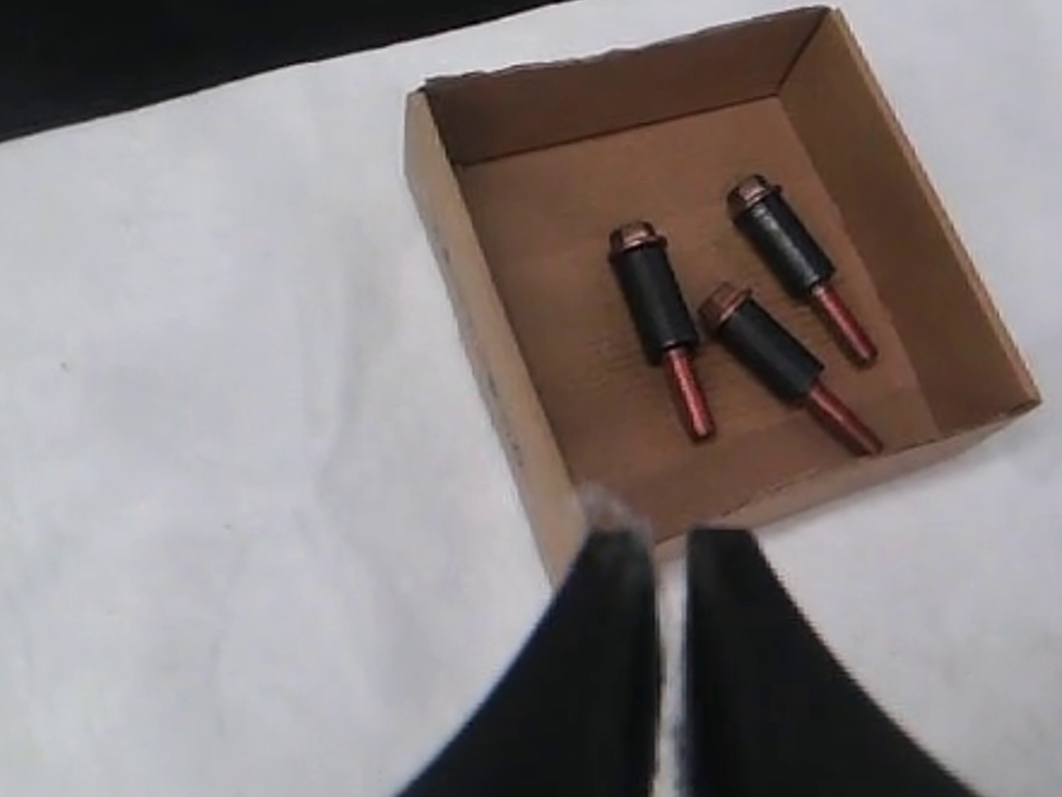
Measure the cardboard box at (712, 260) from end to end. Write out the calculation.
Actual size ≈ 15.7 cm
Opposite edges: (465, 351), (931, 180)
Size in pixels = √((931 − 465)² + (351 − 180)²) = 496 px
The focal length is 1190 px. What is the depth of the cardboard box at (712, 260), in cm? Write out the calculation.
Depth = focal length × actual size ÷ size in pixels = 1190 × 15.7 ÷ 496 = 37.7 cm
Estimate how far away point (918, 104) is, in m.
0.456
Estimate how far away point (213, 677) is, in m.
0.318
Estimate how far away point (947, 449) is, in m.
0.364
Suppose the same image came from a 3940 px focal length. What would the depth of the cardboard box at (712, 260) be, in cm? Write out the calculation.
Depth = focal length × actual size ÷ size in pixels = 3940 × 15.7 ÷ 496 = 124.7 cm
